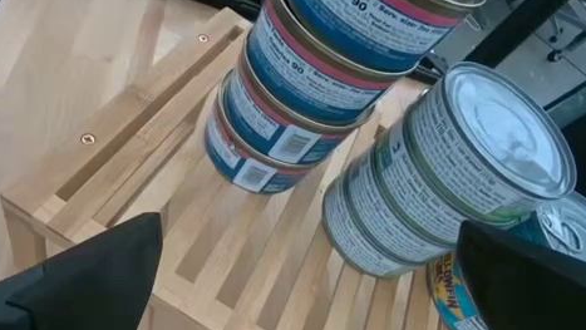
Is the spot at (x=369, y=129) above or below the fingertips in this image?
Above.
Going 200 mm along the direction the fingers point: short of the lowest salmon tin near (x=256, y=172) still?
No.
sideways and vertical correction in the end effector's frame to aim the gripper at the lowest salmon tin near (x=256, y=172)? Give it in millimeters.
Left: 23 mm, down: 37 mm.
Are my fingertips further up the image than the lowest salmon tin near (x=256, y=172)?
No.
